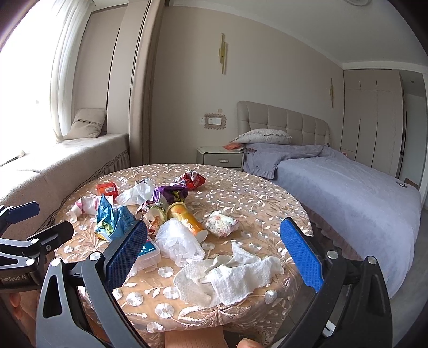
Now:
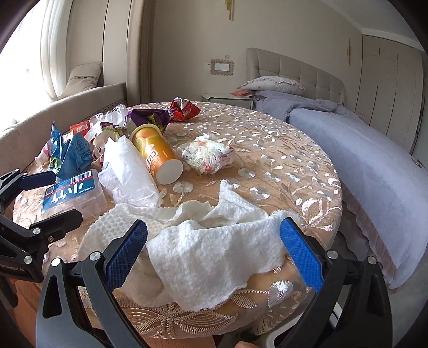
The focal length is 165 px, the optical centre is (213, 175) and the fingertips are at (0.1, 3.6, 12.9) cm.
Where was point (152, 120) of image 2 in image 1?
[177, 195]
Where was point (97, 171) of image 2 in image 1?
[148, 236]
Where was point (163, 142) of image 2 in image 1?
[192, 217]
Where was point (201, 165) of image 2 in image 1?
[219, 232]
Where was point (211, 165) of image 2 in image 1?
[225, 232]
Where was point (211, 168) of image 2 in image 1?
[225, 233]
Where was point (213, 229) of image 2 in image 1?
[237, 267]
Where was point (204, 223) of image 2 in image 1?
[227, 265]
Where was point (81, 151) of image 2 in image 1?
[127, 220]
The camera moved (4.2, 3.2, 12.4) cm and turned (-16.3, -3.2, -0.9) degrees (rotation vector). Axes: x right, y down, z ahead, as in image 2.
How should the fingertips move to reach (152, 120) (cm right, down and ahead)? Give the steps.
Match in image 1: (177, 195)
Lens distortion: too large to triangulate
Depth ≈ 26.6 cm
Right of the camera ≈ -10.7 cm
Down from the camera ≈ -9.9 cm
From the fingertips = (right, down, depth) − fingertips = (-10.7, -9.9, 26.6) − (0.1, 3.6, 12.9) = (-10.8, -13.5, 13.7) cm
Between the fingers? no
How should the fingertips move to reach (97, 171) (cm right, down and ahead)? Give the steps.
Match in image 1: (148, 236)
Lens distortion: too large to triangulate
Depth ≈ 16.6 cm
Right of the camera ≈ -14.2 cm
Down from the camera ≈ -0.5 cm
From the fingertips = (right, down, depth) − fingertips = (-14.2, -0.5, 16.6) − (0.1, 3.6, 12.9) = (-14.3, -4.1, 3.7) cm
Between the fingers? no
